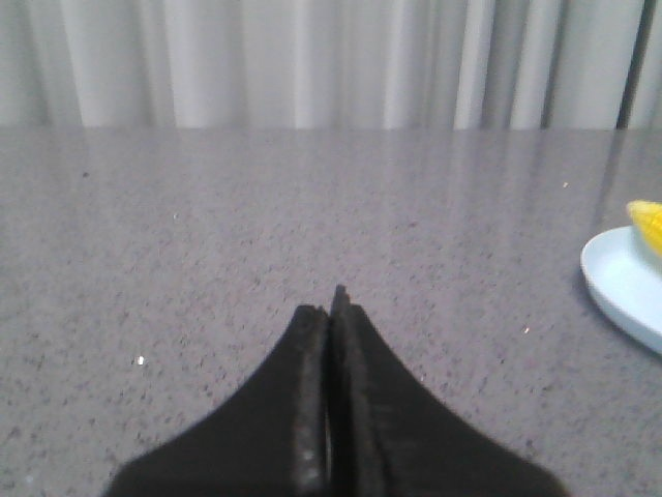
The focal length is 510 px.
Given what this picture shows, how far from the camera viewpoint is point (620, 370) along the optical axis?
277mm

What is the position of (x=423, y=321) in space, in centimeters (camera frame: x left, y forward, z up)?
(-5.7, 31.6, -6.0)

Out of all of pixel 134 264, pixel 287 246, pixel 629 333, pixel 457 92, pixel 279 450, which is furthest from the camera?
pixel 457 92

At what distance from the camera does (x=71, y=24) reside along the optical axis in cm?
68.1

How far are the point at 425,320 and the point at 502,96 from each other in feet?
1.78

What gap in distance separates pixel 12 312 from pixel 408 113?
1.897 ft

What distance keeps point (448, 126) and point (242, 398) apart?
29.15 inches

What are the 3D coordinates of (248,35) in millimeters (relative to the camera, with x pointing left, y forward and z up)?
(116, 713, 265)

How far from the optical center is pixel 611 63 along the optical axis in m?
0.72

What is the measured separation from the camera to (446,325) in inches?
12.27

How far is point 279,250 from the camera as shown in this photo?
0.40 metres

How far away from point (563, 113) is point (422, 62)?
0.23 meters

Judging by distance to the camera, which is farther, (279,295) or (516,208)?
(516,208)

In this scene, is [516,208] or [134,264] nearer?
[134,264]

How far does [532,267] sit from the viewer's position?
14.84 inches

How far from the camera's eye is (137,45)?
722 millimetres

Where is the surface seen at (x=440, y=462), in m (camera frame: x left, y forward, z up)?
(-0.013, 0.061, -0.028)

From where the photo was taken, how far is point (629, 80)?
749mm

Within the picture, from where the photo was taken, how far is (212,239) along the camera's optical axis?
1.362 ft

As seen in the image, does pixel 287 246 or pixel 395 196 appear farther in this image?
pixel 395 196

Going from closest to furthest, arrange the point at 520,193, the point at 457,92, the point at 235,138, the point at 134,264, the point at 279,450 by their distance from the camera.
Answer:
1. the point at 279,450
2. the point at 134,264
3. the point at 520,193
4. the point at 235,138
5. the point at 457,92

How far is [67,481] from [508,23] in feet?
2.38

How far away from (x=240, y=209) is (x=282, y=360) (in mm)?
392
